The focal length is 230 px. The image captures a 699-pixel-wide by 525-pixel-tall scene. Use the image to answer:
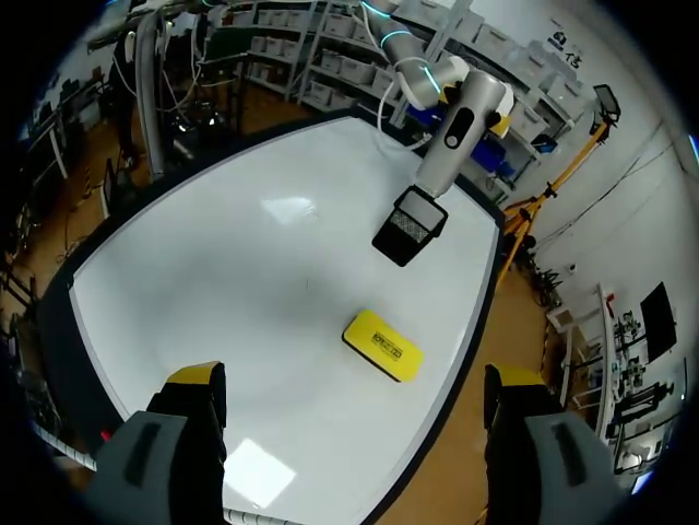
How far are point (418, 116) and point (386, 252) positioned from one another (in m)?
1.687

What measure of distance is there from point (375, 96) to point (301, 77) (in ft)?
3.141

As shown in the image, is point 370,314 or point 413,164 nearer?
point 370,314

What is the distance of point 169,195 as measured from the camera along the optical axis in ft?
1.005

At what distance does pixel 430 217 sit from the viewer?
34.8 cm

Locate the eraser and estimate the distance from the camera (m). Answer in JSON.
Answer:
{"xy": [384, 346], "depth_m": 0.280}

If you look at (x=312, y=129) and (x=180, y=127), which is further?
(x=180, y=127)

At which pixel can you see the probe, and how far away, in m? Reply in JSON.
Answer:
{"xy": [463, 131], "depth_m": 0.213}

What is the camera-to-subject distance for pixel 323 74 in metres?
1.844

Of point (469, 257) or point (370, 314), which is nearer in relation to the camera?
point (370, 314)

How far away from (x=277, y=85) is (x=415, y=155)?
2.623m

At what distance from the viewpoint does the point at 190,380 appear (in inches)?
2.51

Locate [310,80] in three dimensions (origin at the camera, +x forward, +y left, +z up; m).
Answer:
(1.886, 0.487, 2.057)

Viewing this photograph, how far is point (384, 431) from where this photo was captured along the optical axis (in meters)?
0.246

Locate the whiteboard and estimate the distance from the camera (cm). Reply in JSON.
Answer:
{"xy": [252, 273], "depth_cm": 29.8}

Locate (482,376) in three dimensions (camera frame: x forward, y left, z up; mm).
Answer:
(1218, -832, -714)

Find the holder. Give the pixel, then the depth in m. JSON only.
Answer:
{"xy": [410, 226], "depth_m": 0.322}

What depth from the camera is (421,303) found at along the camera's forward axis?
1.191 ft

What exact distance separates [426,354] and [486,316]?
7.08 inches

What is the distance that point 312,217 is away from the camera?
38.0 cm

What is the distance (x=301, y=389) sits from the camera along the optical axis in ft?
0.808
